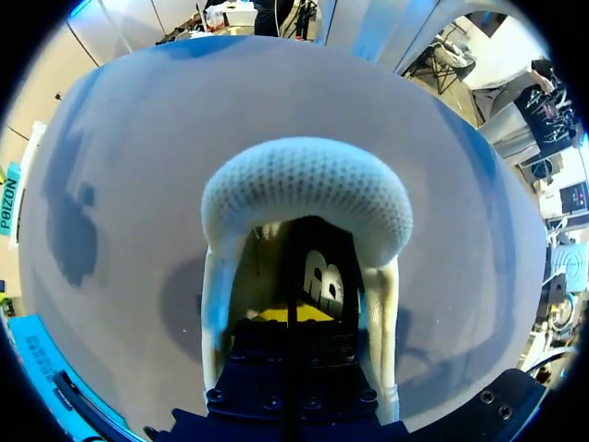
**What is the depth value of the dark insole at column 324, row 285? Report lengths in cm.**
About 10.1 centimeters.

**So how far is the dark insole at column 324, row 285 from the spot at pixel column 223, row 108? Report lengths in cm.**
About 17.7 centimeters.

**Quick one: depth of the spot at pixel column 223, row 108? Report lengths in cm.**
About 15.9 centimeters.

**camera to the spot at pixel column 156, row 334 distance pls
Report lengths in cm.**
About 12.5 centimeters.

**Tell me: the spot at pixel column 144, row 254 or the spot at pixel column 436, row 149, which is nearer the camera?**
The spot at pixel column 144, row 254.

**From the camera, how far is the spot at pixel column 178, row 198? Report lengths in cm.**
About 14.5 centimeters.

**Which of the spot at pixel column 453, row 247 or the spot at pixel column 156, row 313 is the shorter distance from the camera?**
The spot at pixel column 156, row 313.

